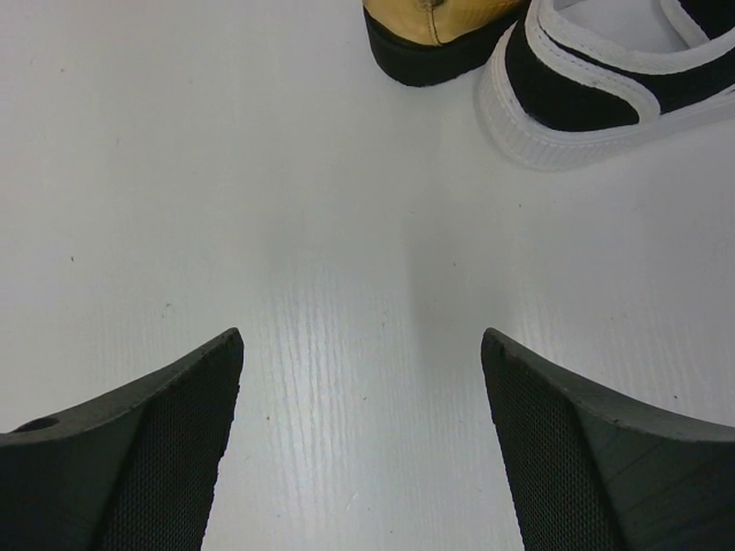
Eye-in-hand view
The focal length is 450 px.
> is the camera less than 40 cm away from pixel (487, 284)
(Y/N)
Y.
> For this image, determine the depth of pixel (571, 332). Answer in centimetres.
23.9
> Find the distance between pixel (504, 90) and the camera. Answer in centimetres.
20.5
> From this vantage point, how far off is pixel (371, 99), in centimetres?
27.0
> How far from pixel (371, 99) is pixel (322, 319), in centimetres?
13.6
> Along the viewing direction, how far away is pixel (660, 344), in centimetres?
23.0
